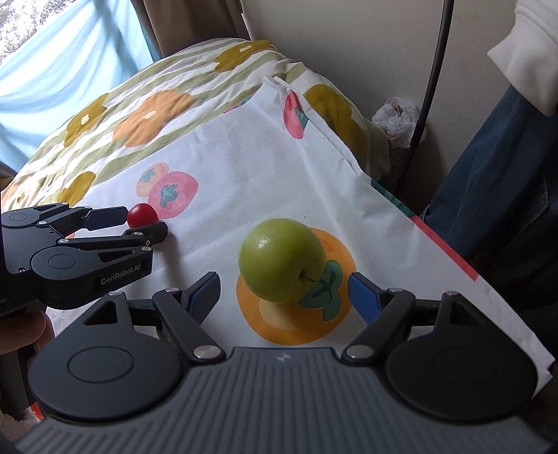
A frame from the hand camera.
From where this photo was taken, how far away is the spot at pixel 70,195?
A. 22.6 in
B. 43.5 in
Answer: A
The spot at pixel 374,35 and the spot at pixel 281,216: which is further from the camera?
A. the spot at pixel 374,35
B. the spot at pixel 281,216
Answer: A
Say the depth of the spot at pixel 414,246.
A. 1.1 in
B. 2.4 in
C. 5.1 in
Answer: C
Tell me if the spot at pixel 274,213 is nearer to the camera than 4 in.
A. Yes
B. No
Answer: B
Judging from the image, how far is the spot at pixel 274,213 from the spot at pixel 414,246?
A. 9.5 in
B. 4.8 in
C. 2.4 in
Answer: B
In this image, which is closer: the spot at pixel 400,277 or the spot at pixel 472,147?
A. the spot at pixel 472,147
B. the spot at pixel 400,277
Answer: B
